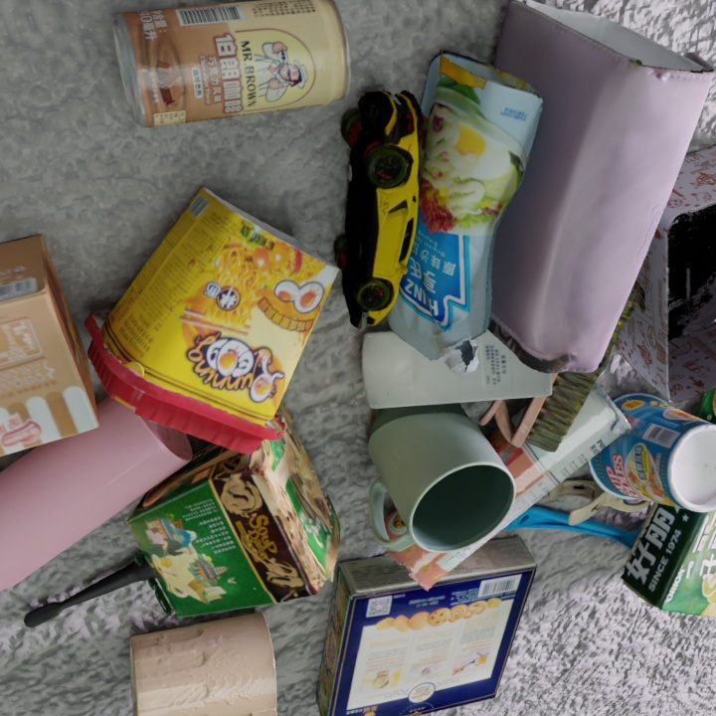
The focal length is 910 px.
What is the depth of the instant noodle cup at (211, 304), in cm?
55.1
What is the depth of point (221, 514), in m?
0.576
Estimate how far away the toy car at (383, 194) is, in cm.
57.3
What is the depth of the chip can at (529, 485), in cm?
74.9
